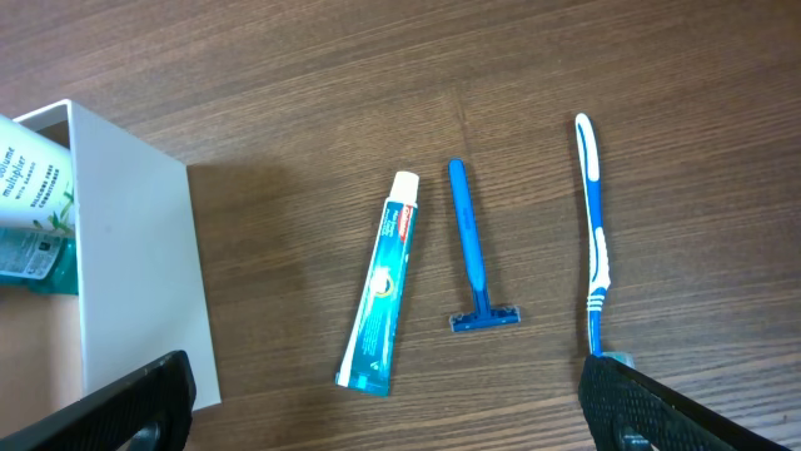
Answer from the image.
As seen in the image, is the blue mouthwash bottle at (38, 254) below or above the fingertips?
above
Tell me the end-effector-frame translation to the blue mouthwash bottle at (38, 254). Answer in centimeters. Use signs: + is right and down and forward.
[-24.0, 5.9, 16.2]
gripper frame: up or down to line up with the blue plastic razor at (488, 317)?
down
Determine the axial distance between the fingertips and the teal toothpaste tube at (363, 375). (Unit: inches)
4.8
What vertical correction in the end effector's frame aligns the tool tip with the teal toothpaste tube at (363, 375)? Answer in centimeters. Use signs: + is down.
12.2
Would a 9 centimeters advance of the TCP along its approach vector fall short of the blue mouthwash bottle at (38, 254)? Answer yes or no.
yes
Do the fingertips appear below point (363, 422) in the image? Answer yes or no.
no
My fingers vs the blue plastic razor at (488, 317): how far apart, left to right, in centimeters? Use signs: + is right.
5.5
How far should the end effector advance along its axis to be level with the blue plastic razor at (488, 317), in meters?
0.130
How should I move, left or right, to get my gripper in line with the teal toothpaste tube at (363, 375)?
left
